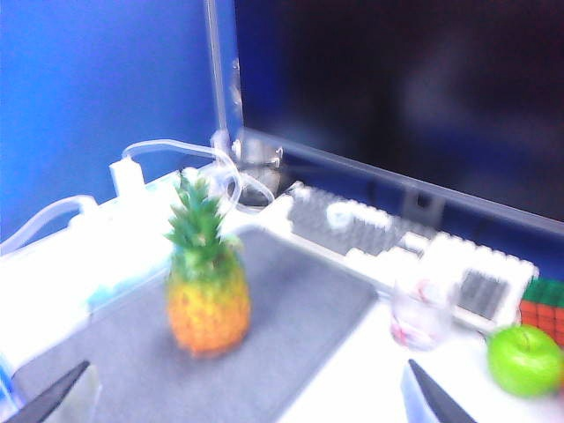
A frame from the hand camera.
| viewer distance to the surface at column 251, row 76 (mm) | 638 |
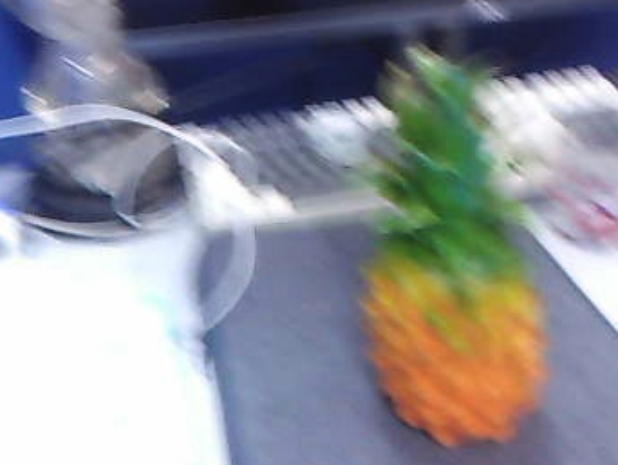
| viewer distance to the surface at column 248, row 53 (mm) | 801 |
